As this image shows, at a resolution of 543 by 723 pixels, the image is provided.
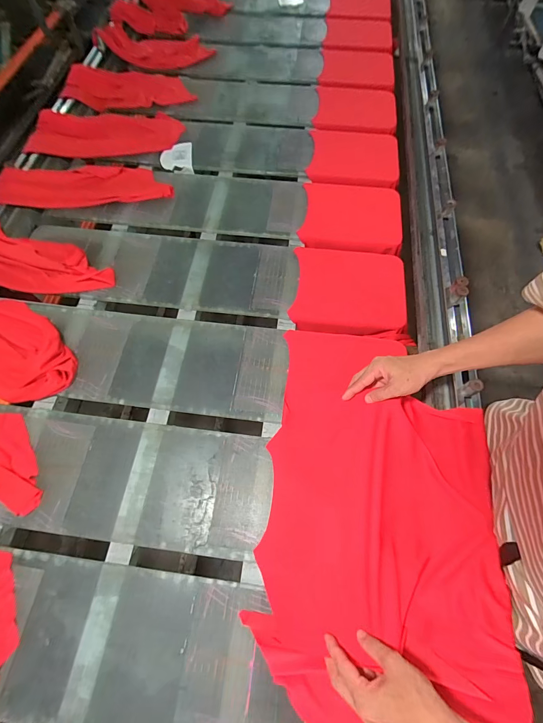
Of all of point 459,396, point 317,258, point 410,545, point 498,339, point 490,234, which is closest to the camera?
point 498,339

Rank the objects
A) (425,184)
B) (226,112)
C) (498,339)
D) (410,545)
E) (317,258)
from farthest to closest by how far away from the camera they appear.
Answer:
(226,112)
(425,184)
(317,258)
(410,545)
(498,339)

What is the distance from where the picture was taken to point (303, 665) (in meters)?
0.47

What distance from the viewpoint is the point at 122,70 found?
43.99 inches

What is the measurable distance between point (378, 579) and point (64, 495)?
0.54m

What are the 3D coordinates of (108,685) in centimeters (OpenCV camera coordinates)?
(-23.1, 45.8, 47.6)

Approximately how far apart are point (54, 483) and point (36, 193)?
716 mm

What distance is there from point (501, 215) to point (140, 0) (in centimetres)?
196.0

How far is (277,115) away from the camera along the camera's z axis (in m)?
1.01

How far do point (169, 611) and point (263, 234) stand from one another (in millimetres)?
774

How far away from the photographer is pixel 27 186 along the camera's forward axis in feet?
2.75

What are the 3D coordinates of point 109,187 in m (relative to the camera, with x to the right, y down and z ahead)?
(-0.414, -0.445, 0.862)

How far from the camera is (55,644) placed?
49.4cm

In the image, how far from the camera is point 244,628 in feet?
1.62

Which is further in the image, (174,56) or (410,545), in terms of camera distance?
(174,56)

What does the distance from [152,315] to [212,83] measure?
841mm

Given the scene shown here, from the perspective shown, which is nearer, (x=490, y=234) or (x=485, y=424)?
(x=485, y=424)

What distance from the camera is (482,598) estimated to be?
1.620 ft

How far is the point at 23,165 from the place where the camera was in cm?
92.6

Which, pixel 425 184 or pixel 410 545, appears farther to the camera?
pixel 425 184

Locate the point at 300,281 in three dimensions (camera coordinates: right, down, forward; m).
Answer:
(0.067, -0.182, 0.769)

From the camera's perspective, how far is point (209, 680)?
0.48 metres

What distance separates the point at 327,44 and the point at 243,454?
1.39 metres
